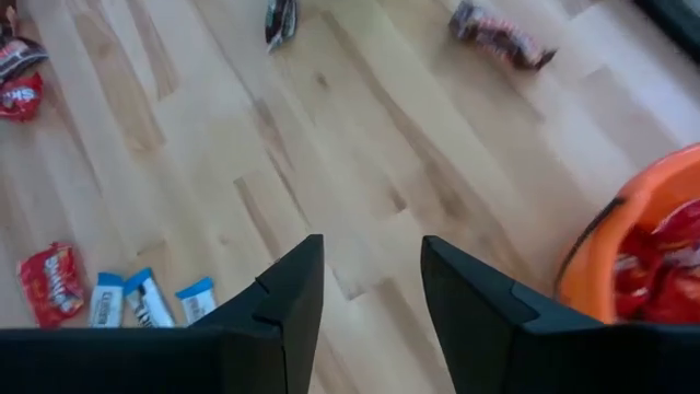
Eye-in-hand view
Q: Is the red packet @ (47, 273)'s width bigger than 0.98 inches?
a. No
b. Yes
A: b.
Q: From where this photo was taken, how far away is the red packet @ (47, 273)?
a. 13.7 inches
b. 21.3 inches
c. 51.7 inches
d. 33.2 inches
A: a.
